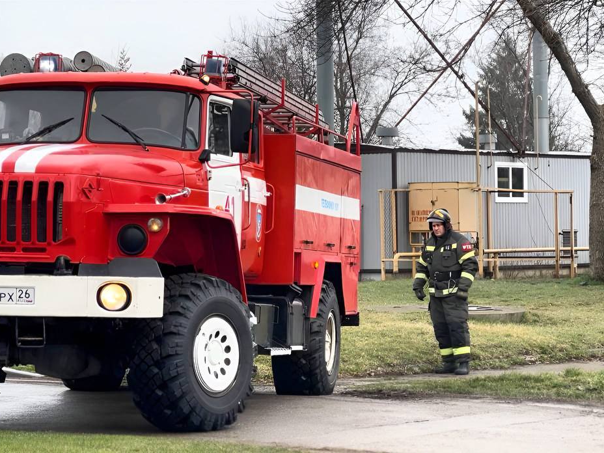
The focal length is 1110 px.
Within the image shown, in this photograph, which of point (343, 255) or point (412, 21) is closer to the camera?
point (343, 255)

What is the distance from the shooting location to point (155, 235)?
7409 millimetres

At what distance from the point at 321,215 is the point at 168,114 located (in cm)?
253

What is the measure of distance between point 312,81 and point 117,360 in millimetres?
36376

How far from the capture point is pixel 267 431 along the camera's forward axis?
25.8ft

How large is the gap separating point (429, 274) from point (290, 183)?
12.8 ft

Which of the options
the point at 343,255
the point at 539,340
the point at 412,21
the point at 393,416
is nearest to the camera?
the point at 393,416

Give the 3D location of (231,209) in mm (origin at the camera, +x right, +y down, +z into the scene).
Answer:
(-564, -138, 8842)

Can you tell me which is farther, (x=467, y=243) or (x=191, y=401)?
(x=467, y=243)

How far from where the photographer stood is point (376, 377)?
12.6 m

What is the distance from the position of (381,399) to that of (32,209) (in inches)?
159

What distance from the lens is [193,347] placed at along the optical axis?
24.8 ft

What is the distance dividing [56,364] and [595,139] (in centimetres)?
1949

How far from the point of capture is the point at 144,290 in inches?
279

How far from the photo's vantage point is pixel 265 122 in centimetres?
1025

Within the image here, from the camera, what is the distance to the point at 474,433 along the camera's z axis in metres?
7.57

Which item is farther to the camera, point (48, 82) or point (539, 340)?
point (539, 340)

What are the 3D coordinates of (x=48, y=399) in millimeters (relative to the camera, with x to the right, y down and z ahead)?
(-2385, 1626, 10431)

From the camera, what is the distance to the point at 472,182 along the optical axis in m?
27.9

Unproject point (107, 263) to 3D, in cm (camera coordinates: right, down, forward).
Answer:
(-130, 25, 740)

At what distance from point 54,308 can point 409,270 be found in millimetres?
22082

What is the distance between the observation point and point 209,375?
7741 millimetres

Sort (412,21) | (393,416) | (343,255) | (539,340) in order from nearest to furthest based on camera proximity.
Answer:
(393,416), (343,255), (539,340), (412,21)
